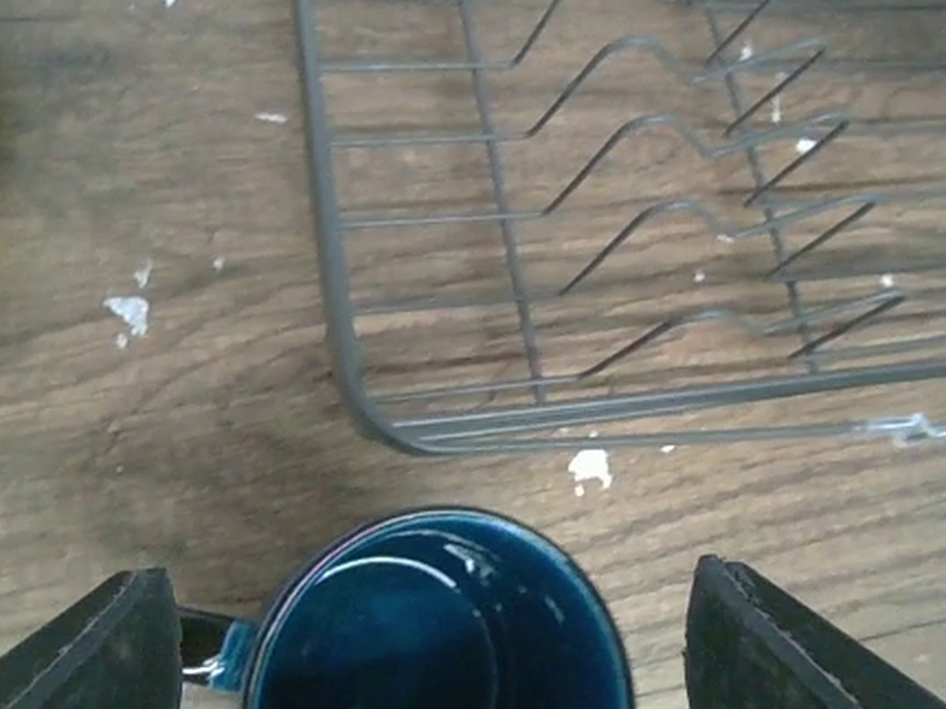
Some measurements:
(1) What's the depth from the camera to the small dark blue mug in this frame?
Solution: About 26.1 cm
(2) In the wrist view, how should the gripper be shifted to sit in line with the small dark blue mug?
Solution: Right: 0.2 cm; down: 14.1 cm
